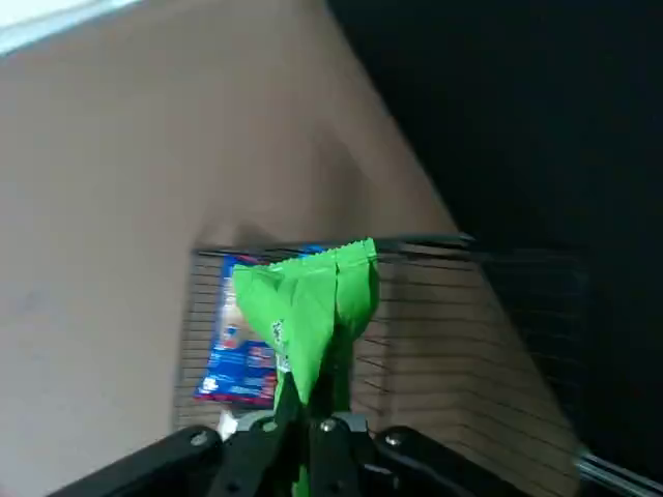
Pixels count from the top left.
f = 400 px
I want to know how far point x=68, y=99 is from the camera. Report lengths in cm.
Approx. 50.7 cm
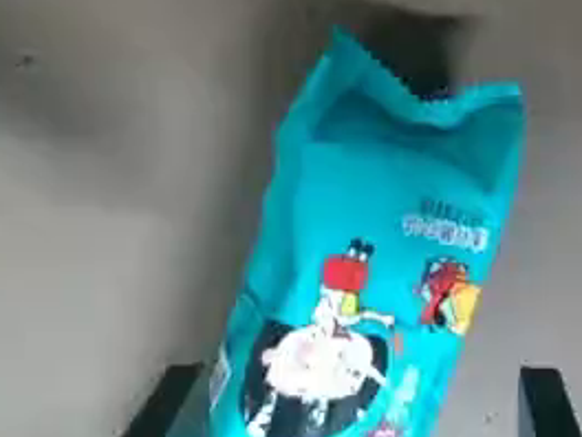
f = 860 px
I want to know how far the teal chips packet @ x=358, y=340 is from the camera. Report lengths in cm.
Approx. 17.2 cm
